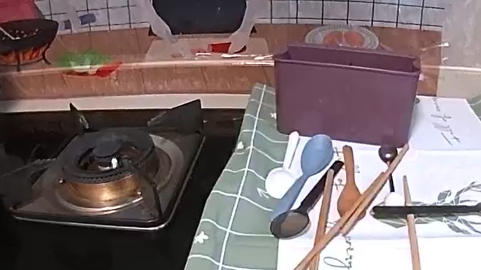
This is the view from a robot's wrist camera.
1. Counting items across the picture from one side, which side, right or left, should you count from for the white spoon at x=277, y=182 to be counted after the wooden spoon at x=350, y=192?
right
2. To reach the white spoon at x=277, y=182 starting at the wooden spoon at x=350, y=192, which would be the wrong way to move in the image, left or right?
right
